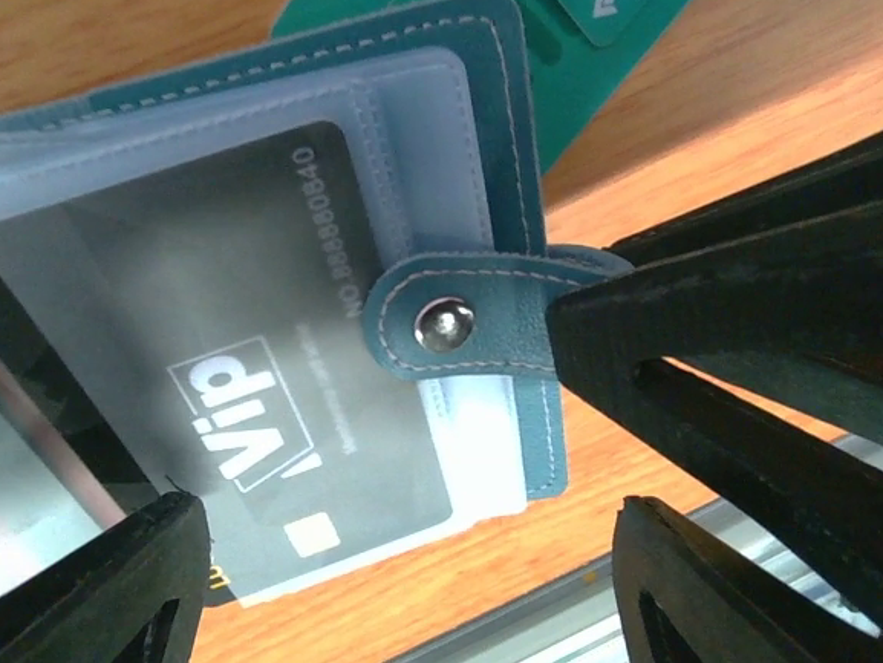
Input: Which of the two gets the smaller horizontal pixel coordinate, the teal card located at (583, 52) or the black card located at (195, 290)?
Output: the black card
Input: Turn this picture upside down. Is the teal card located at (583, 52) then on the left or right of the black card located at (195, 290)?
Output: left
